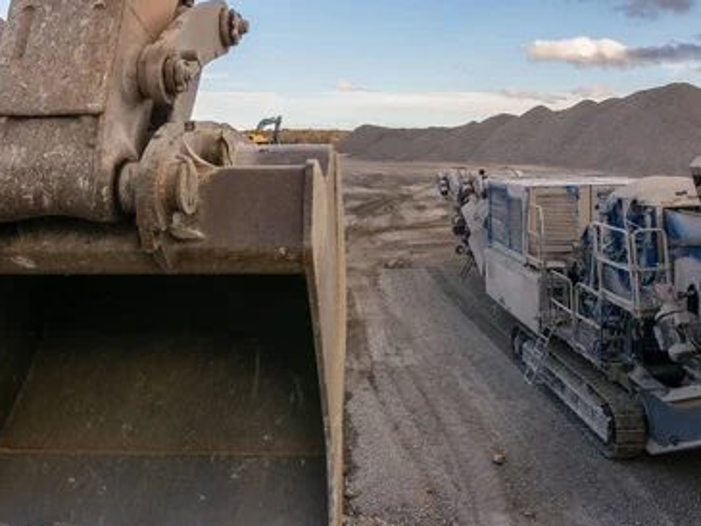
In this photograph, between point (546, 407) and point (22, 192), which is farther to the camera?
point (546, 407)

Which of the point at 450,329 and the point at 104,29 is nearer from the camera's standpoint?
the point at 104,29

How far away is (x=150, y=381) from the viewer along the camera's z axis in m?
4.34

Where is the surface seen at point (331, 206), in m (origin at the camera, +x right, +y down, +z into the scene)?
(-0.08, -0.25, 3.96)

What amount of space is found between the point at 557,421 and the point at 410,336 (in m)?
3.34

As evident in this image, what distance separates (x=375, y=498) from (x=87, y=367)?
3.05m

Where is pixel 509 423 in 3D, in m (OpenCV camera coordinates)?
(1.49, 1.51, 8.20)

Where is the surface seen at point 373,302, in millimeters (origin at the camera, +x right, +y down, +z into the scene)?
(352, 590, 13264)

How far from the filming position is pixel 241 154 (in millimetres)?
3823

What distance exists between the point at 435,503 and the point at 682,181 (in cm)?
330

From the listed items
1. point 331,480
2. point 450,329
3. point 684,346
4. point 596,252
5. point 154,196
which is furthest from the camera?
point 450,329

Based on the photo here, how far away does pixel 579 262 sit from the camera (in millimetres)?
8319

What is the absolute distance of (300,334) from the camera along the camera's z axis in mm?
4392

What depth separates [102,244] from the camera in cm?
320

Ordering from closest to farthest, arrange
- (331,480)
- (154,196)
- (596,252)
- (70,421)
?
(154,196)
(331,480)
(70,421)
(596,252)

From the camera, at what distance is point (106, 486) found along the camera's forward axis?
4.08m

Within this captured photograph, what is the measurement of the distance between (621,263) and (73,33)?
4.94 meters

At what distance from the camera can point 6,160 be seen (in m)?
3.14

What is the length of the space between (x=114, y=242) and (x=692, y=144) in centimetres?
3767

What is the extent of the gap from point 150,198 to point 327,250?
781 millimetres

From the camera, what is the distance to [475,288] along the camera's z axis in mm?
13914

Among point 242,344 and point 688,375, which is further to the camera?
point 688,375

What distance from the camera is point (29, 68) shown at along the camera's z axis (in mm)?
3290
